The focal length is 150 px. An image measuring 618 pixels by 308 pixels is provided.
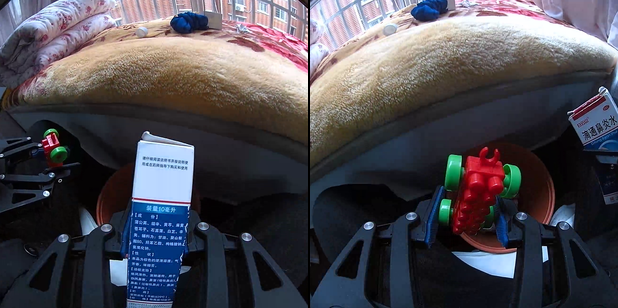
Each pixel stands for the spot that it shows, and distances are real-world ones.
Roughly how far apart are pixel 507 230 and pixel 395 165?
245mm

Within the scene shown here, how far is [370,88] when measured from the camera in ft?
0.344

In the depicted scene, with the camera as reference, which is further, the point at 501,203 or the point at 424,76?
the point at 424,76

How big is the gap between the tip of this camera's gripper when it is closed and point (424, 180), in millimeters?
264

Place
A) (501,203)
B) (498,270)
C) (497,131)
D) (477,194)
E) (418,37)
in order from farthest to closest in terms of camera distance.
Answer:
(497,131) → (498,270) → (418,37) → (501,203) → (477,194)

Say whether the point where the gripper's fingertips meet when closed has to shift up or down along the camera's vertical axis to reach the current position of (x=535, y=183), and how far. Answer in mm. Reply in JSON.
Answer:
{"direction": "down", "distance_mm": 39}

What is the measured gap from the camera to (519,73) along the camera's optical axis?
135mm

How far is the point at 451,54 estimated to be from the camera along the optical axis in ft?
0.364

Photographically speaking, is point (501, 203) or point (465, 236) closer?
point (501, 203)

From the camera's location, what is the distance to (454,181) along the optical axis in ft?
0.240

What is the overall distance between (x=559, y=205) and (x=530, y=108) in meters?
0.269

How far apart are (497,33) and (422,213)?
0.180 m

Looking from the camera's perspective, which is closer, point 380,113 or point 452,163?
point 452,163

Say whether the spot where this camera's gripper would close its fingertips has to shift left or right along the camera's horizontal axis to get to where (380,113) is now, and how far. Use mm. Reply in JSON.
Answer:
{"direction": "left", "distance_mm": 80}

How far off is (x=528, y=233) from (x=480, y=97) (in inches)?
5.68

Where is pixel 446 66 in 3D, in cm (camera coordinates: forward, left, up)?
(11.4, 1.6, 7.8)

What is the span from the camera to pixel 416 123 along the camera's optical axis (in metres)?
0.157

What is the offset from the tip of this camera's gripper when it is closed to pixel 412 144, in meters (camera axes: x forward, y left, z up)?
(0.095, 0.086, 0.050)

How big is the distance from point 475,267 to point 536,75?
0.322m

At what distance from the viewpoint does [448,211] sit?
3.73 inches

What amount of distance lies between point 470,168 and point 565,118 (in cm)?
44.9

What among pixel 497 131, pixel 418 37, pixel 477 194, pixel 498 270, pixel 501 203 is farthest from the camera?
pixel 497 131

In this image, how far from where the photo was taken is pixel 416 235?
66 mm

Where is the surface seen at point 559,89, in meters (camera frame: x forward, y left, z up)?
(0.234, -0.200, 0.135)

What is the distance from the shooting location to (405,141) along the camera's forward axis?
0.211 meters

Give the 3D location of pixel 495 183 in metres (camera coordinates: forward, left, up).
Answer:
(0.066, -0.015, -0.014)

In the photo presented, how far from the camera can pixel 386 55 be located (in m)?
0.111
